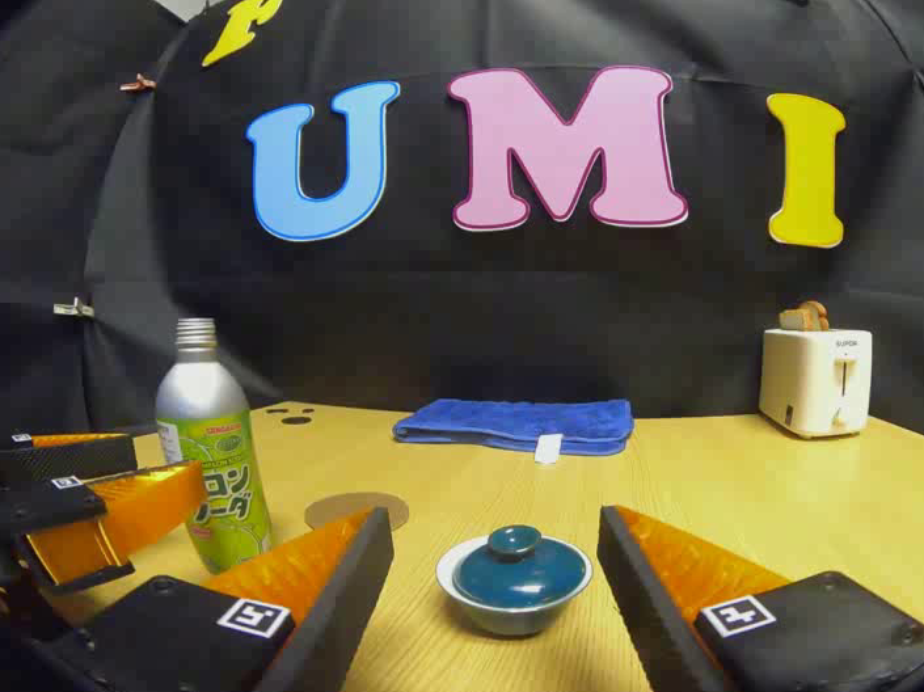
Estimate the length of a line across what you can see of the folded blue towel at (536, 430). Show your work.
True size: about 37.6 cm
Edges: (393, 430), (633, 430)
Size in pixels = 633 - 393 = 240 px
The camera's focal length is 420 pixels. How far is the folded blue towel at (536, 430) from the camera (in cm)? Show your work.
Distance from the camera = focal length * true size / size in pixels = 420 * 37.6 / 240 = 65.8 cm
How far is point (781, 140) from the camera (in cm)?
52.4
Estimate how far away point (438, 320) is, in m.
0.74
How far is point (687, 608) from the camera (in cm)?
7.3
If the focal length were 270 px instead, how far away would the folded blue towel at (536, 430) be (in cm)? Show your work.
Distance from the camera = focal length * true size / size in pixels = 270 * 37.6 / 240 = 42.3 cm
